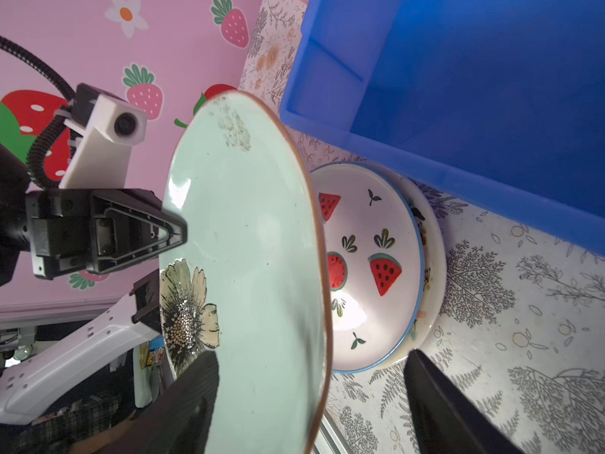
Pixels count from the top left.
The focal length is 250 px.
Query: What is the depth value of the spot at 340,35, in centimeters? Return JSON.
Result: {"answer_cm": 24.8}
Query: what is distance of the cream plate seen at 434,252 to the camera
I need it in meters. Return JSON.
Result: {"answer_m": 0.210}
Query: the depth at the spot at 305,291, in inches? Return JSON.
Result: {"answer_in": 3.9}
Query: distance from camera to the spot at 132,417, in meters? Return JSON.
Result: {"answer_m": 0.840}
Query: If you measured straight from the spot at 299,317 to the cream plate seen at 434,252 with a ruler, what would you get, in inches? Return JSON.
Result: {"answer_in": 6.0}
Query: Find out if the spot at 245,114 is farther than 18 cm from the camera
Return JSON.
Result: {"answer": false}
